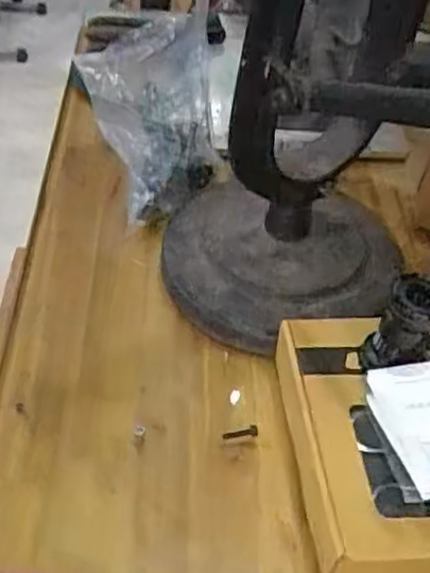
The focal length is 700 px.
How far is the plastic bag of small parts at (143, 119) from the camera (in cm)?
76.7
